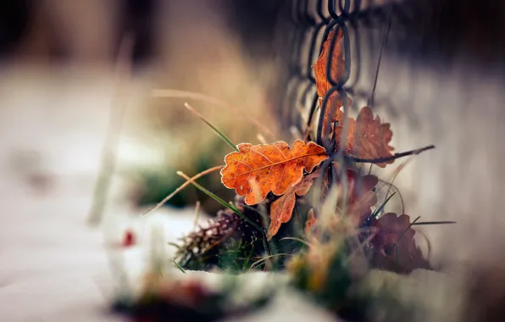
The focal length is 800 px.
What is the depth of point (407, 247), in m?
0.61
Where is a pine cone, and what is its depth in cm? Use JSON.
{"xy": [224, 241], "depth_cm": 67.4}
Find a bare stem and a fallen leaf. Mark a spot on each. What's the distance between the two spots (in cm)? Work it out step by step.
Bare stem: pixel (389, 158), depth ≈ 59.6 cm
Fallen leaf: pixel (335, 76), depth ≈ 63.4 cm
Gap in the image plane ≈ 7.4 cm
Depth gap = 63.4 − 59.6 = 3.8 cm
Straight-line distance = √(gap in the image plane² + depth gap²) = √(7.4² + 3.8²) = 8.3 cm
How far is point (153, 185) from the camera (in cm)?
97.7
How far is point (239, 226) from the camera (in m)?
0.68
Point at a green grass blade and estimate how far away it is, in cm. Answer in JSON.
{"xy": [222, 202], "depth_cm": 63.9}
